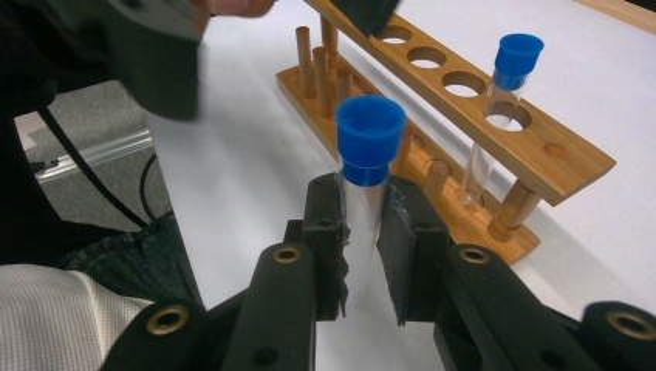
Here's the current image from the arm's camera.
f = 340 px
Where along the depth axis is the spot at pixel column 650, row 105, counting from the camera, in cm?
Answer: 28.8
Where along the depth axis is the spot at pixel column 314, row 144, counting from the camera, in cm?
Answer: 27.6
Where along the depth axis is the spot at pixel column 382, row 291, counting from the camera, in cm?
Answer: 19.9
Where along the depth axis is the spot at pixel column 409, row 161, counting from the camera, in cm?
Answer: 24.0
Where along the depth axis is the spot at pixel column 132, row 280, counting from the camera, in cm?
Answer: 28.0
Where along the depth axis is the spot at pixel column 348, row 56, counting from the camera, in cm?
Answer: 35.2
